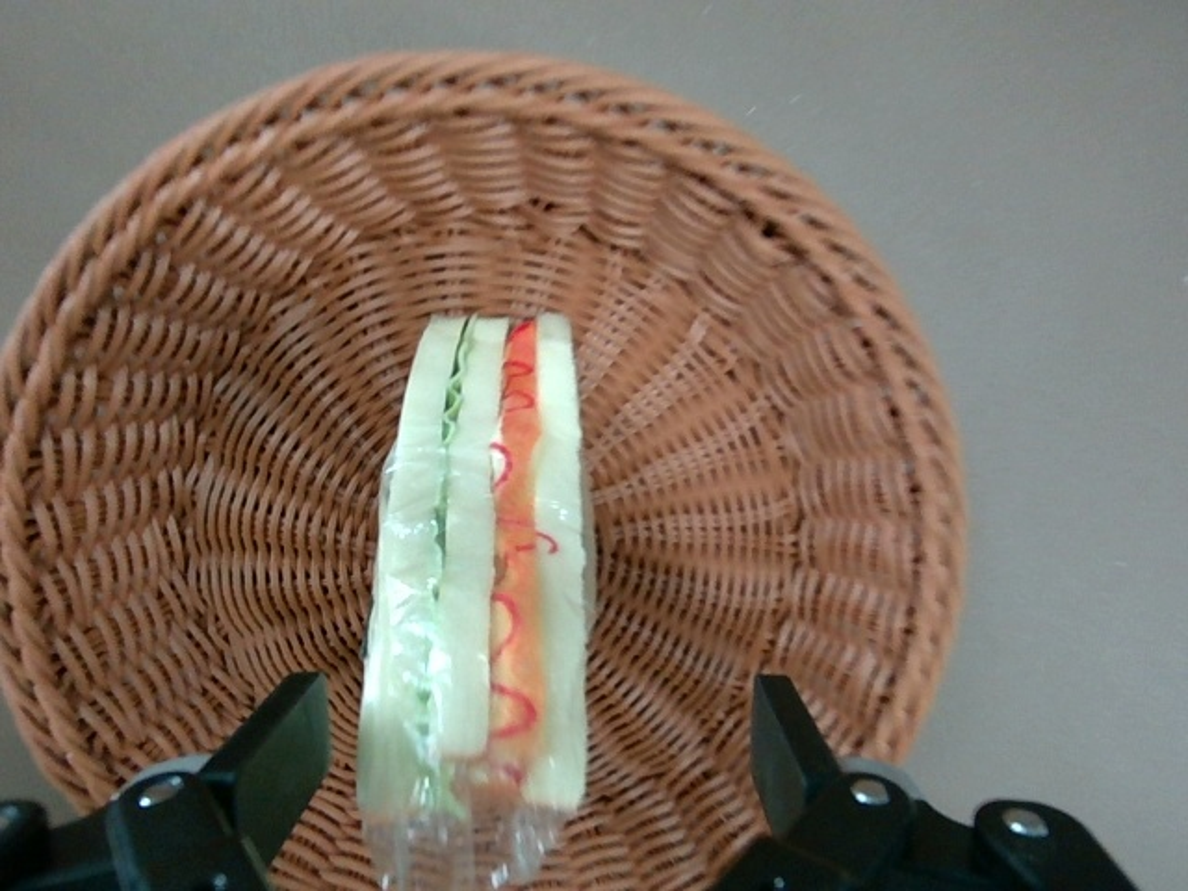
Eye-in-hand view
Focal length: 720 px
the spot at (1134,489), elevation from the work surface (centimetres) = 0
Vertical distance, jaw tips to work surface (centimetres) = 11
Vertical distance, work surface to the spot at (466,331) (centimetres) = 5
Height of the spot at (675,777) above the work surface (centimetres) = 2
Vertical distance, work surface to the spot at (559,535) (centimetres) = 9
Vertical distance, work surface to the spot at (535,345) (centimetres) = 5
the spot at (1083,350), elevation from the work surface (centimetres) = 0
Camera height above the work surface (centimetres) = 26
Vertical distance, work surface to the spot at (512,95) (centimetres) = 5
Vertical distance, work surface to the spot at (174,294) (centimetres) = 4
